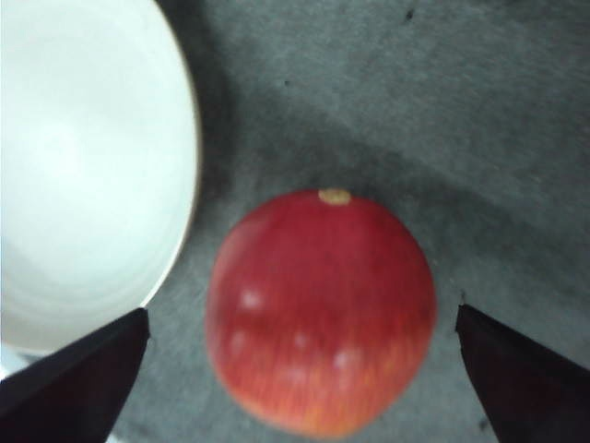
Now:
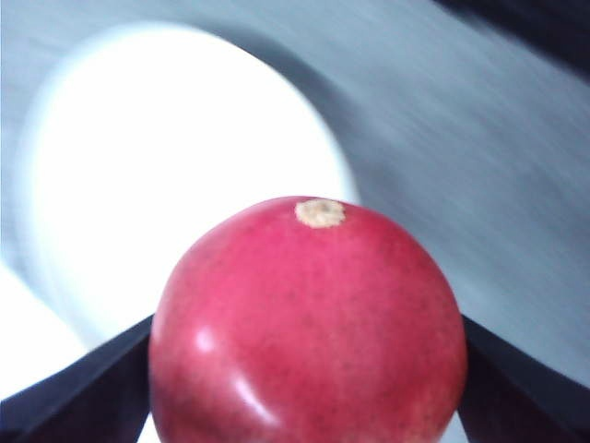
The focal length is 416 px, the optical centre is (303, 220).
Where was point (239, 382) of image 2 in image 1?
moved
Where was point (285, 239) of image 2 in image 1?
moved
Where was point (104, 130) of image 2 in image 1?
out of view
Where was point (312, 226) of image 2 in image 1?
moved
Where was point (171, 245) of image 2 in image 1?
[23, 175]
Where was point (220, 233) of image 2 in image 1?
moved
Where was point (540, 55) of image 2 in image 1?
out of view
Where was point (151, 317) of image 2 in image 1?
moved
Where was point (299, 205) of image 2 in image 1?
moved
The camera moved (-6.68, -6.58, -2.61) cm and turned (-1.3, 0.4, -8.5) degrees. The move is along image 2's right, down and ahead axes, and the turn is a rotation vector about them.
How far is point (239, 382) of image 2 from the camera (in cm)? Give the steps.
In image 1: it moved, so can't triangulate
Depth ≈ 7.1 cm
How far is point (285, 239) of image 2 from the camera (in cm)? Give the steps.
In image 1: it moved, so can't triangulate
Depth ≈ 8.4 cm
